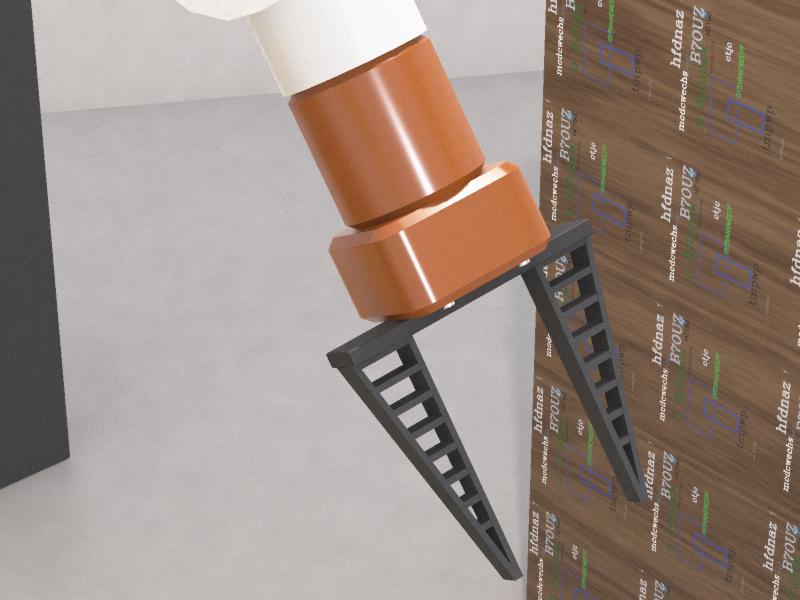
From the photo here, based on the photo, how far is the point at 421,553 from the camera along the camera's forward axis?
2.776m

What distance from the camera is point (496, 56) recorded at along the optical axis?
152.63 inches

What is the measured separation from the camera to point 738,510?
2.286 m

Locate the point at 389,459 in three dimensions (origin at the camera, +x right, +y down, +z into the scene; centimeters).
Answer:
(-1.3, 19.6, 294.2)

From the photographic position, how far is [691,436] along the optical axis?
230.2 cm

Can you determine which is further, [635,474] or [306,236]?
[306,236]

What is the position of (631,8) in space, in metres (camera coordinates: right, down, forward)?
(0.209, -0.264, 2.162)

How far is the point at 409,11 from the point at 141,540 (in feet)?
6.623

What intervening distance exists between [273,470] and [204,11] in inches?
83.15

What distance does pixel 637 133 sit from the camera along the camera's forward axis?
7.260 ft

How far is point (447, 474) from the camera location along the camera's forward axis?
0.862 meters

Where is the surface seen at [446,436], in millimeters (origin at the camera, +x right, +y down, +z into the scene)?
(17, 49, 860)

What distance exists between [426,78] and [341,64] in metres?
0.032

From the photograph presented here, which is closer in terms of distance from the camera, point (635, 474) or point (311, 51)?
point (311, 51)

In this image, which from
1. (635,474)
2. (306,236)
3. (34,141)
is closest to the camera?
(635,474)

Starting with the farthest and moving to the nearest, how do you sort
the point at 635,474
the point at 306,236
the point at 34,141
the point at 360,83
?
the point at 306,236
the point at 34,141
the point at 635,474
the point at 360,83

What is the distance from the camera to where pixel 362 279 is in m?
0.854

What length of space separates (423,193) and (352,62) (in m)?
0.052

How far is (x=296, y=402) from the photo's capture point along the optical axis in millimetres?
3052

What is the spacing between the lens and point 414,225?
0.830 metres

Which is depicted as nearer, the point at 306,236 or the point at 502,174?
the point at 502,174

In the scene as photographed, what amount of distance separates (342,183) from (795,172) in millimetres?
1286

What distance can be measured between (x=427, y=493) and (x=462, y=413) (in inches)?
7.12
